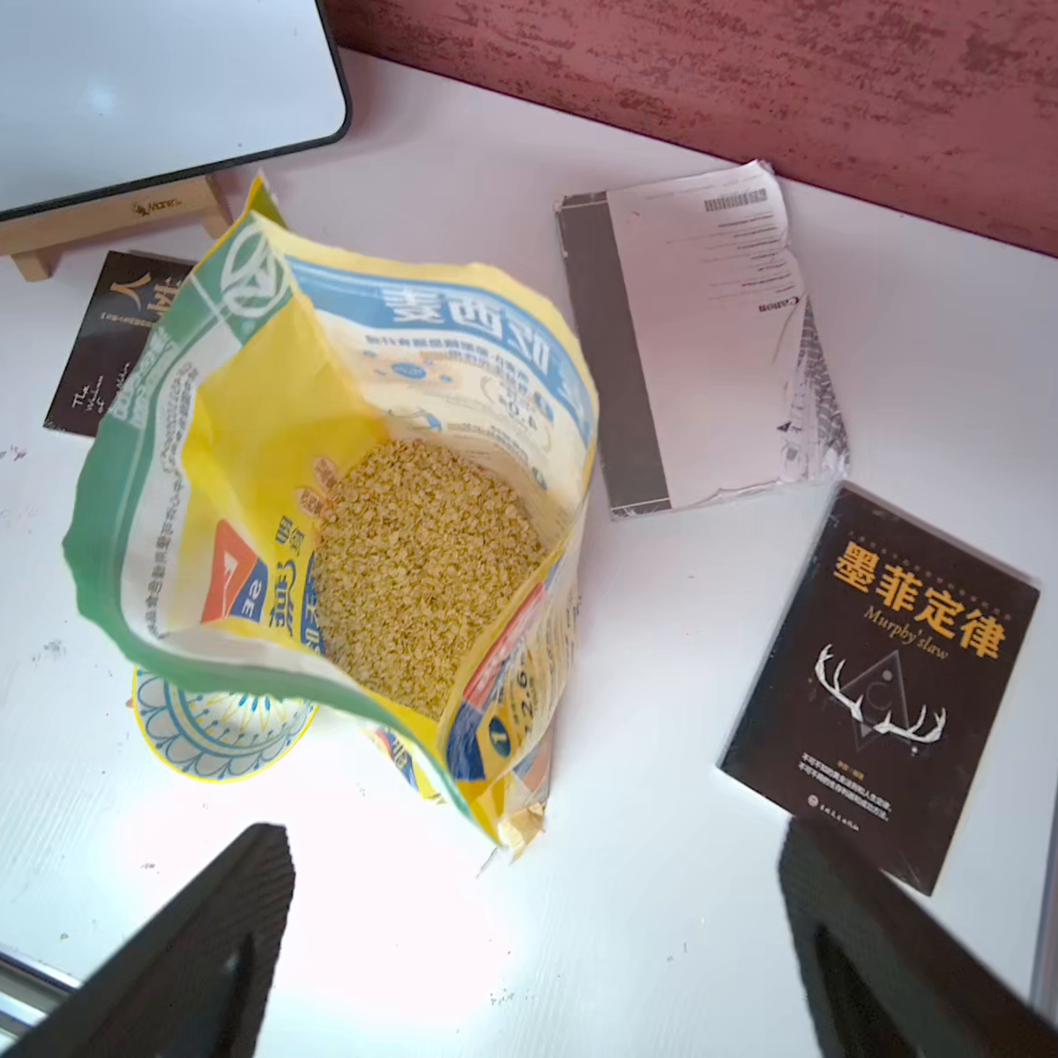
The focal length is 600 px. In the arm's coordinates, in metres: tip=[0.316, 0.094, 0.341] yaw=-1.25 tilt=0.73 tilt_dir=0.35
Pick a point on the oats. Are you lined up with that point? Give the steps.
Oats: pixel (427, 567)
Going straight down, the gripper lands at: (545, 732)
Error right in the image ≈ -0.067 m
Error up in the image ≈ 0.088 m
Image right, in the arm's axes = (cos(yaw), sin(yaw)) = (cos(-1.25), sin(-1.25)) = (0.315, -0.949)
Image up, in the arm's axes = (-sin(yaw), cos(yaw)) = (0.949, 0.315)
Move = error right · image right + error up · image up = -0.067 · (0.315, -0.949) + 0.088 · (0.949, 0.315) = (0.062, 0.091) m
New position = tip + move = (0.316, 0.094) + (0.062, 0.091) = (0.378, 0.185) m
Distance to move = √(0.062² + 0.091²) = 0.110 m
Lined up (within 0.02 m)? 0.110 ≥ 0.02, so no
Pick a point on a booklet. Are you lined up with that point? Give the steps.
Booklet: pixel (692, 338)
Going straight down, the gripper lands at: (545, 732)
Error right in the image ≈ 0.114 m
Error up in the image ≈ 0.273 m
Image right, in the arm's axes = (cos(yaw), sin(yaw)) = (cos(-1.25), sin(-1.25)) = (0.315, -0.949)
Image up, in the arm's axes = (-sin(yaw), cos(yaw)) = (0.949, 0.315)
Move = error right · image right + error up · image up = 0.114 · (0.315, -0.949) + 0.273 · (0.949, 0.315) = (0.295, -0.022) m
New position = tip + move = (0.316, 0.094) + (0.295, -0.022) = (0.611, 0.072) m
Distance to move = √(0.295² + (-0.022)²) = 0.296 m
Lined up (within 0.02 m)? 0.296 ≥ 0.02, so no
